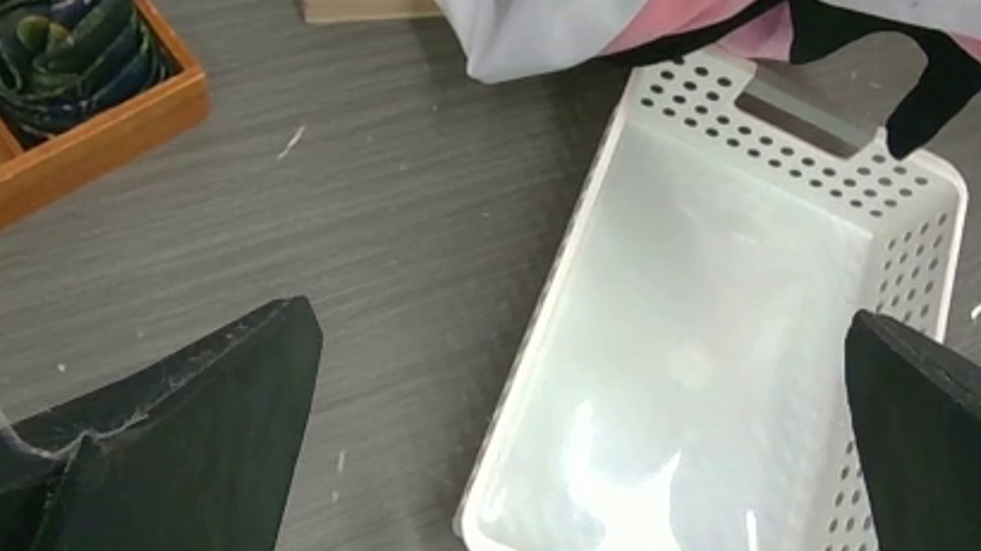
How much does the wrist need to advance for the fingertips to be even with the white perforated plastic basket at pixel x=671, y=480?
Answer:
13.1 cm
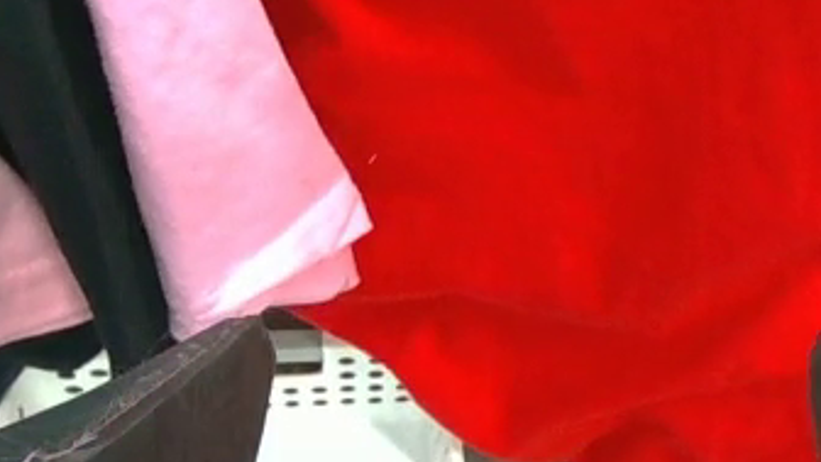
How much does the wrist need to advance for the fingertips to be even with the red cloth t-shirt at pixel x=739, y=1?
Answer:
12.6 cm
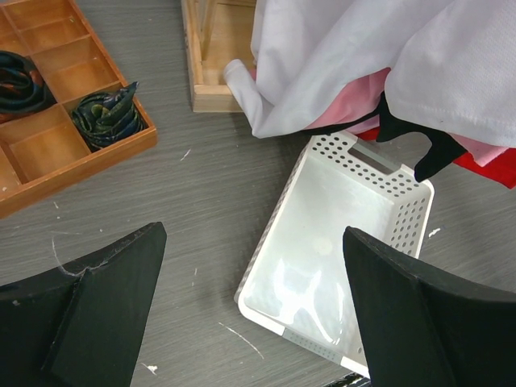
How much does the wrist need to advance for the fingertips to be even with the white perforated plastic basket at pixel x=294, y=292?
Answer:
10.1 cm
